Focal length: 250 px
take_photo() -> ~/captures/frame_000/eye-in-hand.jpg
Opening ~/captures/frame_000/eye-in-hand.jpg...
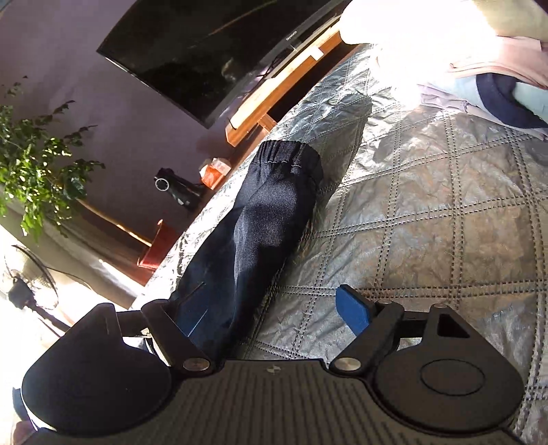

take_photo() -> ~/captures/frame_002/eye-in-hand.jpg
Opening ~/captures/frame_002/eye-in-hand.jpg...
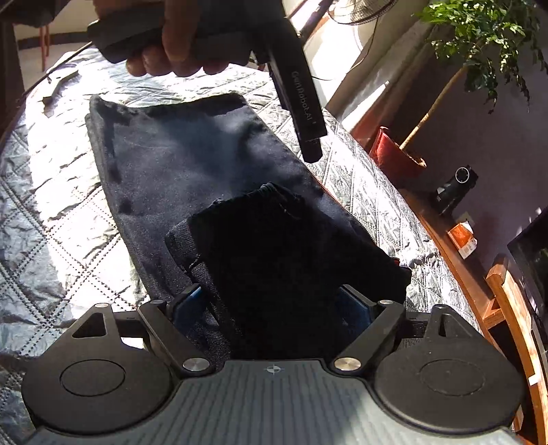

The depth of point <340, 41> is 97.0 cm.
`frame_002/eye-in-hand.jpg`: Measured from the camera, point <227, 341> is 13.8 cm away.
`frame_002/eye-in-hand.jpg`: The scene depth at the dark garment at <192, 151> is 29.6 cm.
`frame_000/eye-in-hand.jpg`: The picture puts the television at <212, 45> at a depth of 79.4 cm.
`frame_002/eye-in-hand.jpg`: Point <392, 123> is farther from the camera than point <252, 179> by 81.4 cm.
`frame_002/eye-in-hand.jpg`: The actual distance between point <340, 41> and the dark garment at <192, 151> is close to 114.9 cm.
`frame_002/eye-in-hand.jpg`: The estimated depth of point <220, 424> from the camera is 3.8 cm.
